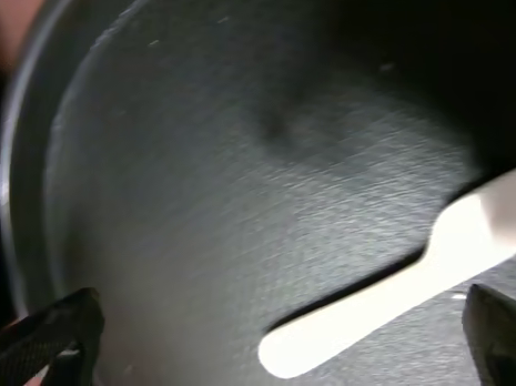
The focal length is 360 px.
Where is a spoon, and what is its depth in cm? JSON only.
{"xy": [431, 263], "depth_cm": 12.9}
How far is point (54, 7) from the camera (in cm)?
15.3
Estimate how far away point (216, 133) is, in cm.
15.4
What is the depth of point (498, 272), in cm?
12.0
